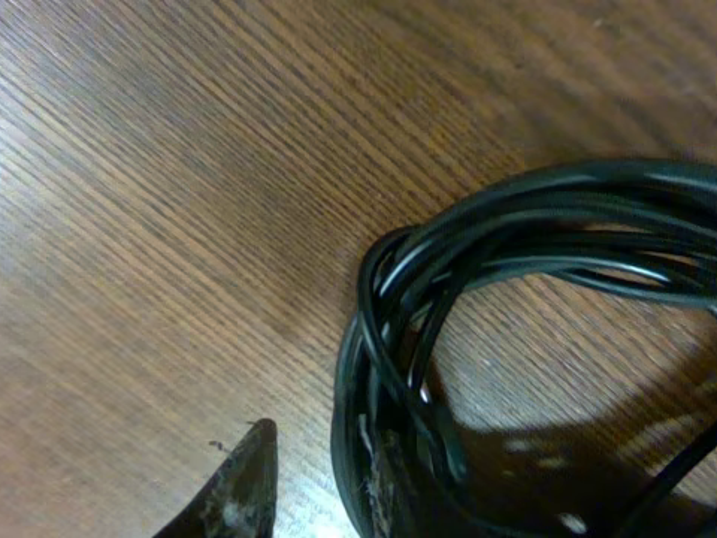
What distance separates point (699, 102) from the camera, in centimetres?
9.6 centimetres
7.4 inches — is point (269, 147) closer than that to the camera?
Yes
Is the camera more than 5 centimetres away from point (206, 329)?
Yes
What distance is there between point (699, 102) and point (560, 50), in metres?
0.029 metres
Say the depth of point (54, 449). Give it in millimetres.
121 millimetres
